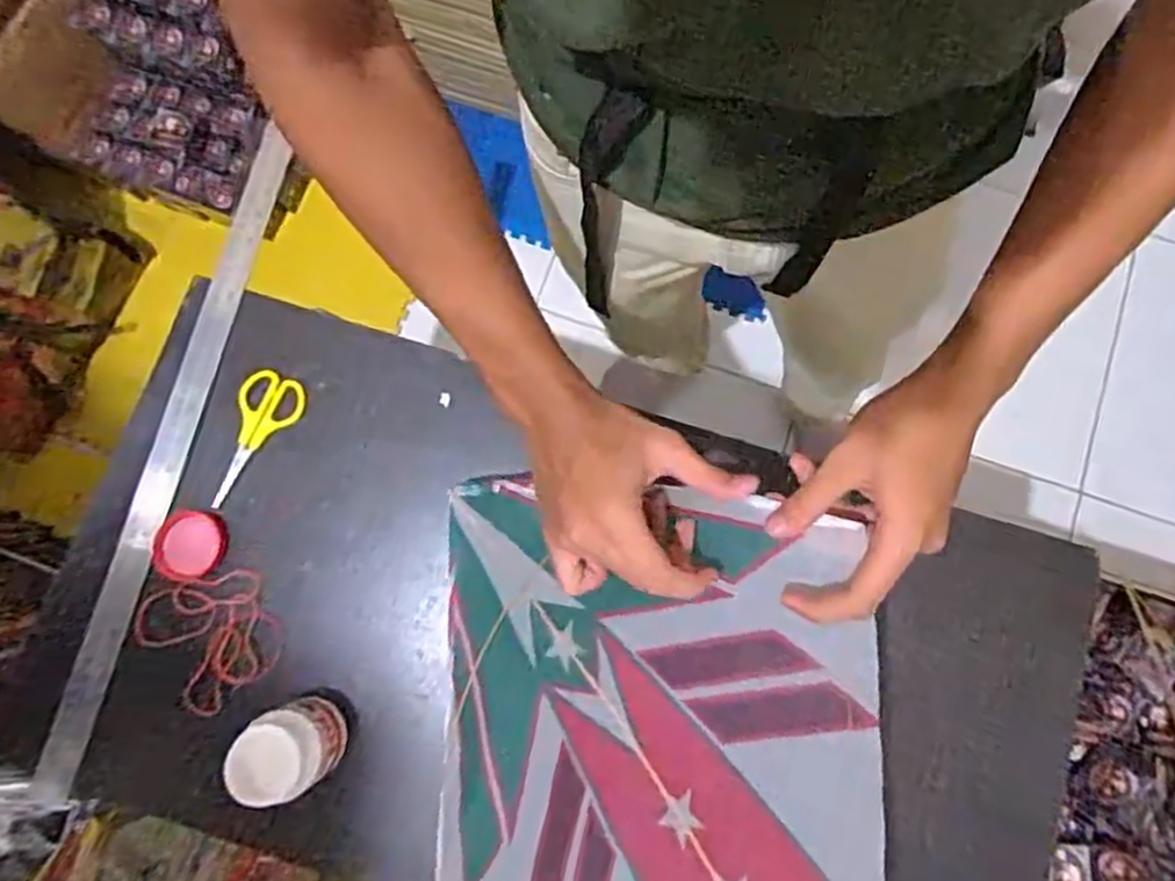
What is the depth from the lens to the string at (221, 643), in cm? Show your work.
Opposite edges: (210, 575), (210, 718)
Real span parallel to the image plane ~ 11.3 cm
Apparent span = 718 - 575 = 143 px
Focal length ~ 800 px
Distance = focal length * real span / apparent span = 800 * 11.3 / 143 = 63.2 cm
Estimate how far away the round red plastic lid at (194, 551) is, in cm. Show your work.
Opposite edges: (153, 546), (227, 545)
Real span parallel to the image plane ~ 6.0 cm
Apparent span = sqrt((227 - 153)**2 + (546 - 545)**2) = 74 px
Distance = focal length * real span / apparent span = 800 * 6.0 / 74 = 64.9 cm
